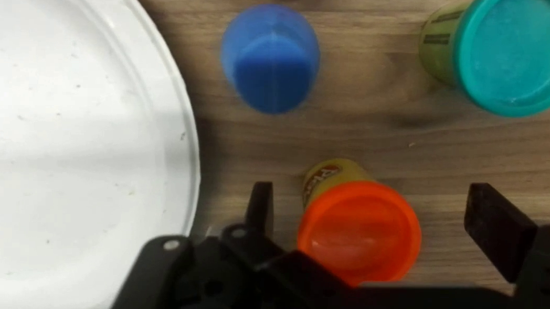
which farther the spot at column 465, row 292 vs the spot at column 204, row 19:
The spot at column 204, row 19
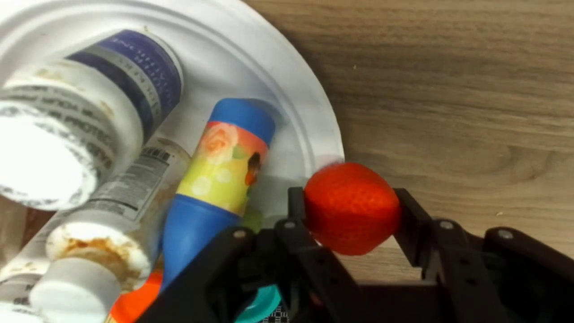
which farther the slanting blue-and-yellow container at pixel column 224, row 166 vs the blue-labelled bottle at pixel column 129, row 76:
The slanting blue-and-yellow container
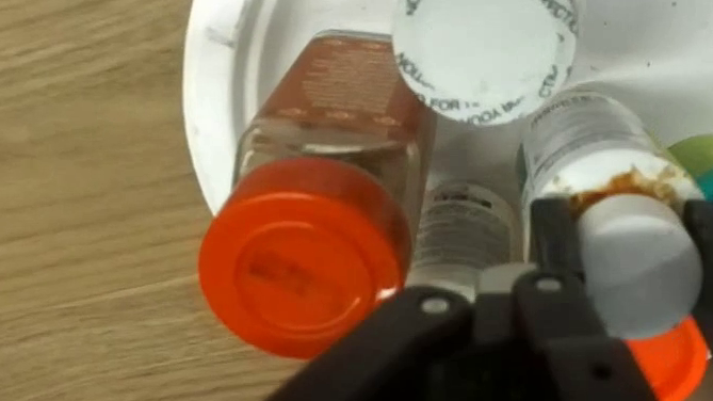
which farther the orange lid at pixel column 671, row 364 vs the spot at column 98, row 96:
The spot at column 98, row 96
